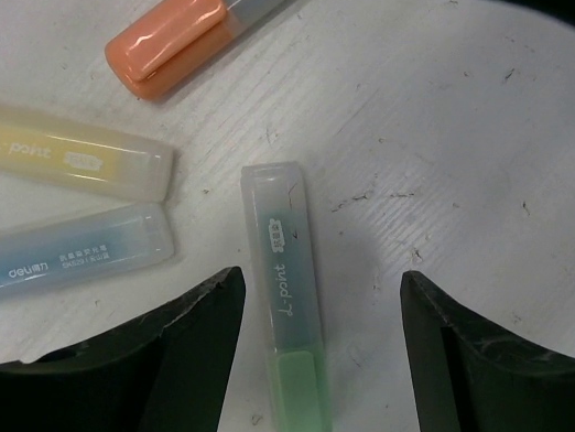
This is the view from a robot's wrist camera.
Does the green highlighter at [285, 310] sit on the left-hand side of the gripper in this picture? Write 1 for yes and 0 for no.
1
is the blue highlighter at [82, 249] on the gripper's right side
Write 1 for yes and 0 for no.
0
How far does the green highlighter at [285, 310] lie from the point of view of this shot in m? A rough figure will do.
0.17
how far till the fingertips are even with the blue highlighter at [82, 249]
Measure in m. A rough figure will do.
0.01
